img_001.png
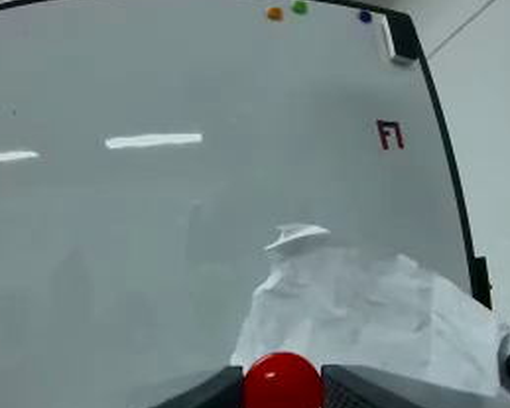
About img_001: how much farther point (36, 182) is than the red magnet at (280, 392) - 29.7 centimeters
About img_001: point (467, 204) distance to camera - 120.1 centimeters
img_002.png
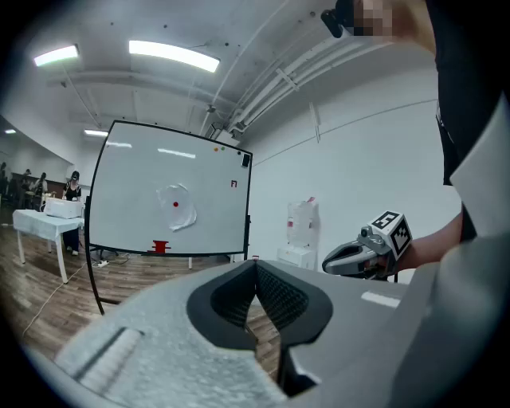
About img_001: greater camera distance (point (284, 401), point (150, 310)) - point (150, 310)
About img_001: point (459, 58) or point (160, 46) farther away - point (459, 58)
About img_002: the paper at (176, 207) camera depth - 74.1 centimeters
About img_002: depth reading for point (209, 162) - 88.3 centimeters
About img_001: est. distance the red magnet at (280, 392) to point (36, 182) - 45.6 centimeters
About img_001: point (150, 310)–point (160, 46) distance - 42.2 centimeters
